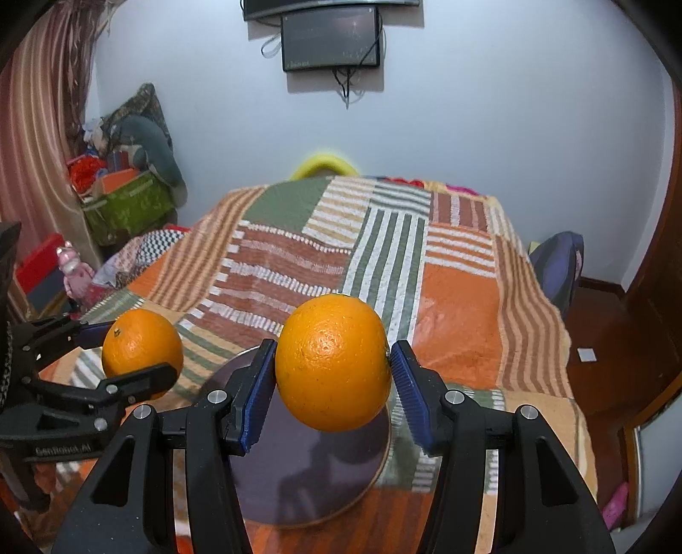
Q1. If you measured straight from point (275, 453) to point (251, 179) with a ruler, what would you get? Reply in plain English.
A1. Around 128.7 cm.

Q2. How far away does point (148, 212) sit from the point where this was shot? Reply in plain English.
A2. I'd estimate 116.8 cm.

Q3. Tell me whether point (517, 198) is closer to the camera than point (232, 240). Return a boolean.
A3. False

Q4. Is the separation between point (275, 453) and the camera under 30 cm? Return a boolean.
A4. True

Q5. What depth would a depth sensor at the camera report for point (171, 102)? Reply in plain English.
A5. Depth: 97.2 cm.

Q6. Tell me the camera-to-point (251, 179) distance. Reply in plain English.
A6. Maybe 122.6 cm.

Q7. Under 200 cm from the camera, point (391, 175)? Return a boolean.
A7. True

